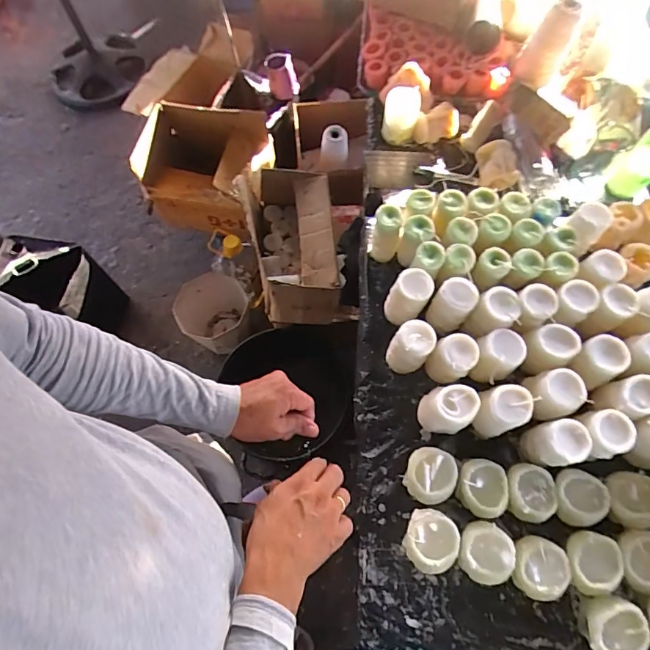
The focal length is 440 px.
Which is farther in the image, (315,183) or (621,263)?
(315,183)

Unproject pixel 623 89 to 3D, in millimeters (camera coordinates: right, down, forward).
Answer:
(632, -499, 932)

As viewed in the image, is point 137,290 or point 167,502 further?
point 137,290

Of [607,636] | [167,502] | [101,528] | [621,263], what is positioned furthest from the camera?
[621,263]

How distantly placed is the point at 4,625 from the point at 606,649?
671 millimetres

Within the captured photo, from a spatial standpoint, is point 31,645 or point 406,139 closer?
point 31,645

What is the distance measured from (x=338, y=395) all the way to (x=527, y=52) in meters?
0.947

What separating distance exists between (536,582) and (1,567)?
0.619 metres

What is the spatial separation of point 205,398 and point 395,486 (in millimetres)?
347

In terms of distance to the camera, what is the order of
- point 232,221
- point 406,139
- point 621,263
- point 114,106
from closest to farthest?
point 621,263, point 406,139, point 232,221, point 114,106

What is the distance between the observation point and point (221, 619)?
35.1 centimetres

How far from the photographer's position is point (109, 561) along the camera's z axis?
0.261 metres

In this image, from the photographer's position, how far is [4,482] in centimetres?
21.9

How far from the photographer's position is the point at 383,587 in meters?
0.632

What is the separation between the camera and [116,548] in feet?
0.883

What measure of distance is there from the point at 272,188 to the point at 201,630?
1.074 m

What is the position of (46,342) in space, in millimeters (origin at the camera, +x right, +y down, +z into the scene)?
(-273, 17, 431)

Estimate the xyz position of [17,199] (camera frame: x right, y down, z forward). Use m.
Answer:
(-1.158, -0.473, 1.654)

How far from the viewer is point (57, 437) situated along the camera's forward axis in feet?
0.859

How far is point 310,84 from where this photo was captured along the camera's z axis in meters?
1.538

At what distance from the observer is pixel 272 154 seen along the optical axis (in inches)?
54.58

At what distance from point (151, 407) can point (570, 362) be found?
1.970ft

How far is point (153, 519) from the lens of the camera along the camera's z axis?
0.307 meters
